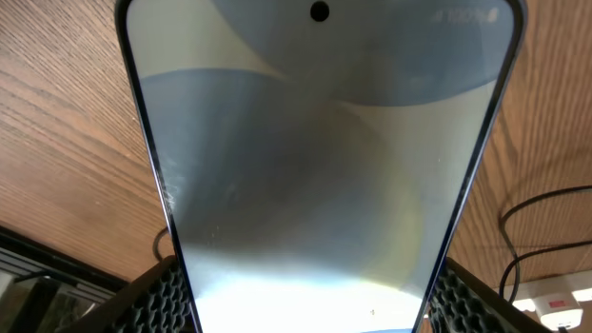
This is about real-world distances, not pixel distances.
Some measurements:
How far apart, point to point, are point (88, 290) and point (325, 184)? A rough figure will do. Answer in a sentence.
It's about 0.45 metres.

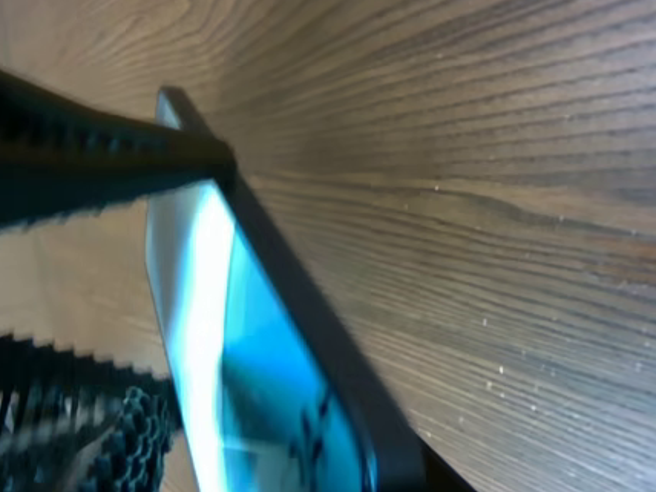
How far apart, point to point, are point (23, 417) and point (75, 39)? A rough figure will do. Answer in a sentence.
It's about 0.47 metres.

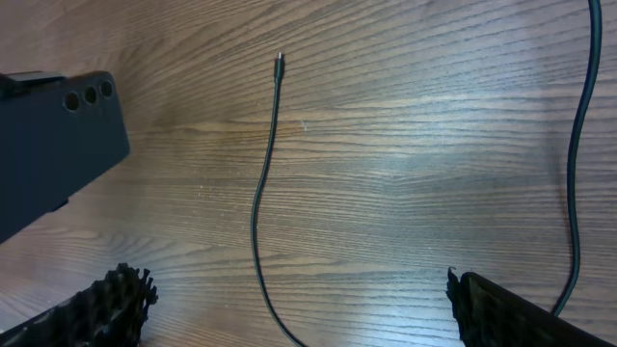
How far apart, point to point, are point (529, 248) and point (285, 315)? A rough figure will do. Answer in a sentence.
It's about 0.26 metres.

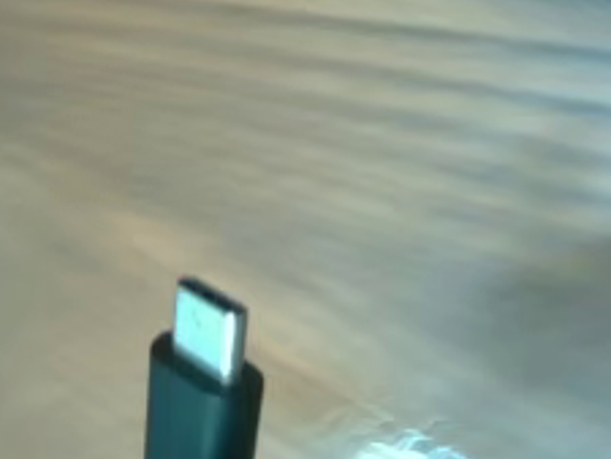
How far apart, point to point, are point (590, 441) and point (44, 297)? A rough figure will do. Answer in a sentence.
It's about 0.12 metres.

